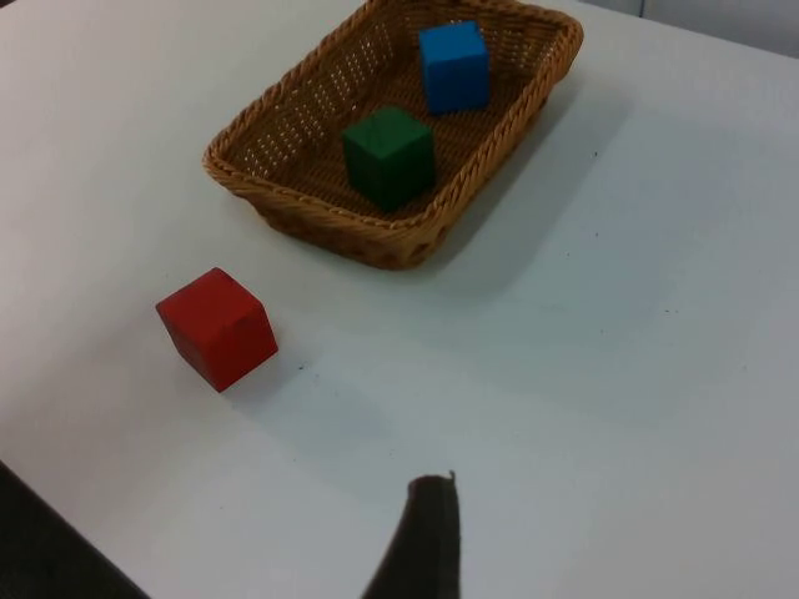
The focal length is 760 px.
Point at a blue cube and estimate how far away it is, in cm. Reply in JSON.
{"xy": [453, 50], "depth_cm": 61.3}
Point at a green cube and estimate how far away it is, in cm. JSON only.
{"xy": [390, 156], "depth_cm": 53.6}
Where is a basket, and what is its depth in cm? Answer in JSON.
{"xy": [279, 156], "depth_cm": 60.2}
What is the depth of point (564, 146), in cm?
62.2
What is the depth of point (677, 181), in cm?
58.3
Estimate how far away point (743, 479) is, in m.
0.419
